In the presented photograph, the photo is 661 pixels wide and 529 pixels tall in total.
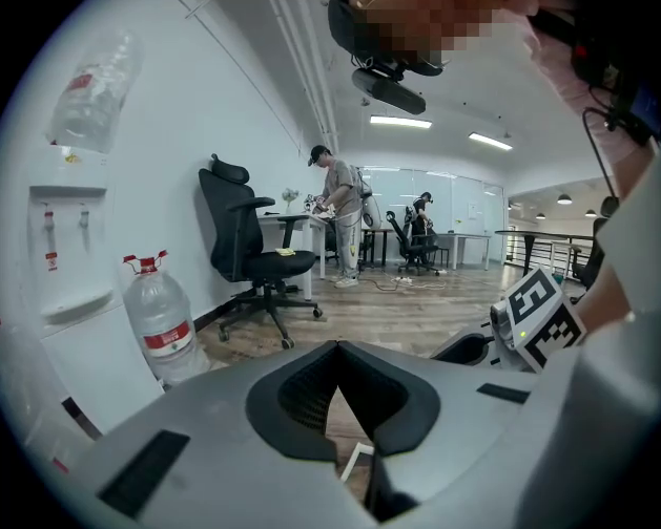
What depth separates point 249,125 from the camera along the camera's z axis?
108.1cm

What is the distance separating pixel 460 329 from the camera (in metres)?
0.80

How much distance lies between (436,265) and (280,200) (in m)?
3.42

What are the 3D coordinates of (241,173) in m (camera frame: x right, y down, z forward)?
(-0.664, -0.671, 0.995)

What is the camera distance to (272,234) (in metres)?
1.49

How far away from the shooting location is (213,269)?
951 mm

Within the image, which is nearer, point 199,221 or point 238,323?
point 199,221

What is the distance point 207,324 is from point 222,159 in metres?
1.16

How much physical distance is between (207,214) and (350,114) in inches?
153.19

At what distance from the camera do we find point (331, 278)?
1.99 metres

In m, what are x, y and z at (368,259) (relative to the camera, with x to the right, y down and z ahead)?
(0.870, -0.108, 3.589)

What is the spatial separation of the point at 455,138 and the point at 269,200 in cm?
527.4

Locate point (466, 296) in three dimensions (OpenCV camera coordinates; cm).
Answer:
(137.0, 33.0, 130.0)

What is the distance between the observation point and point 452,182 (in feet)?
10.47

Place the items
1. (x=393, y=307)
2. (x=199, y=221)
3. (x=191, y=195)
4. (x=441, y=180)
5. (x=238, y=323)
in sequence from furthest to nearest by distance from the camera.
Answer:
(x=441, y=180) > (x=393, y=307) > (x=238, y=323) > (x=199, y=221) > (x=191, y=195)

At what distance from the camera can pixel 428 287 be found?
1.67 metres

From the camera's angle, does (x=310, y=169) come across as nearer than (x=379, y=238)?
Yes

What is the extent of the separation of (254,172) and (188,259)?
1019 millimetres

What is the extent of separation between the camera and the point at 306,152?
273.3 centimetres

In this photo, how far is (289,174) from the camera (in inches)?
81.99

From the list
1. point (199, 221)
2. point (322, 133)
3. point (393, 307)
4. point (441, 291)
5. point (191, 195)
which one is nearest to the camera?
point (191, 195)

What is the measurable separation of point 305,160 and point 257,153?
1690mm

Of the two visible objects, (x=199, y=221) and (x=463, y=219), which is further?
(x=463, y=219)
